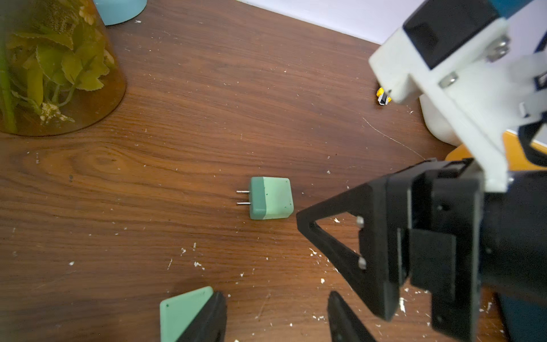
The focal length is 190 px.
Question: How far forward of the tool tip is the mint green plug located at <270, 194>, along the tool axis?
Answer: Approximately 0.121m.

Question: am I lined up on the mint green plug located at <270, 194> to within 0.026m
Answer: Yes.

